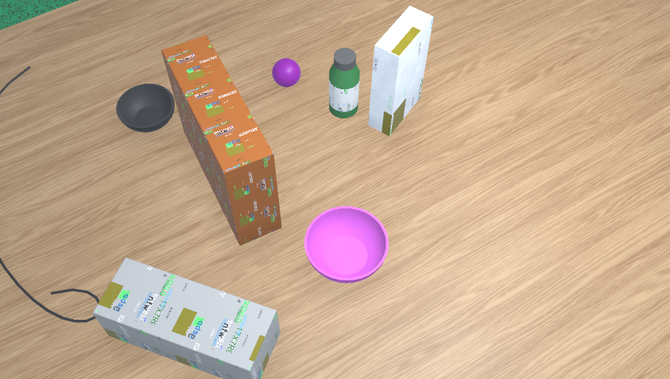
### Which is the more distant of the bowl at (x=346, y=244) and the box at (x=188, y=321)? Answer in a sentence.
In terms of distance to the camera, between the bowl at (x=346, y=244) and the box at (x=188, y=321) the larger belongs to the bowl.

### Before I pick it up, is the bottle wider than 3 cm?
yes

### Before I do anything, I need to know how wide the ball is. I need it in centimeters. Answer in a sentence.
To grasp the ball, the gripper must open about 4.1 cm.

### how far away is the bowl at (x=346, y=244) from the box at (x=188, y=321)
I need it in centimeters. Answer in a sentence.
A straight line from the box at (x=188, y=321) to the bowl at (x=346, y=244) would be 22.8 cm long.

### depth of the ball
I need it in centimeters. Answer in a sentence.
The distance between the camera and the ball comes out to 100.0 cm.

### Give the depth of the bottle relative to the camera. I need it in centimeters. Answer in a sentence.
The distance between the camera and the bottle comes out to 94.1 cm.

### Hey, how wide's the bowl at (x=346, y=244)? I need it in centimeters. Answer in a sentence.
To grasp the bowl at (x=346, y=244), the gripper must open about 9.8 cm.

